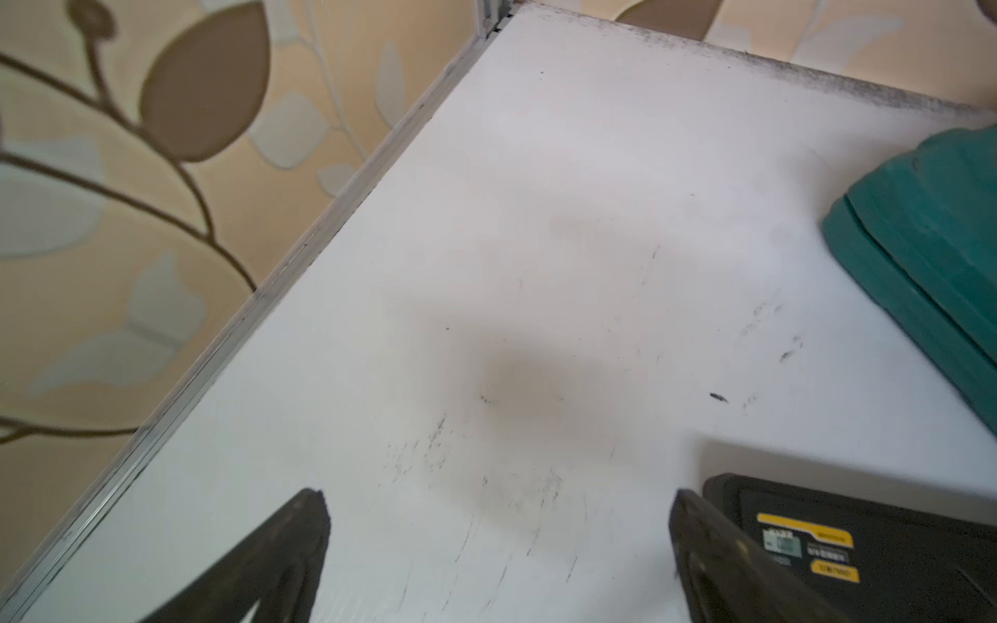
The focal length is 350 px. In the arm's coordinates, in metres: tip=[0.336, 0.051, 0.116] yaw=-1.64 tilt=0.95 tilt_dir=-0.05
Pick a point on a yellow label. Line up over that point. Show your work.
Yellow label: pixel (829, 535)
Where the gripper would land: (502, 506)
Error right in the image ~ 0.143 m
Error up in the image ~ -0.010 m
Image right, in the arm's axes = (cos(yaw), sin(yaw)) = (cos(-1.64), sin(-1.64)) = (-0.069, -0.998)
Image up, in the arm's axes = (-sin(yaw), cos(yaw)) = (0.998, -0.069)
Move = error right * image right + error up * image up = 0.143 * (-0.069, -0.998) + (-0.010) * (0.998, -0.069) = (-0.020, -0.142) m
New position = tip + move = (0.336, 0.051) + (-0.020, -0.142) = (0.316, -0.091) m
Distance to move = sqrt((-0.020)**2 + (-0.142)**2) = 0.143 m
Already lined up (within 0.02 m)? 0.143 >= 0.02, so no
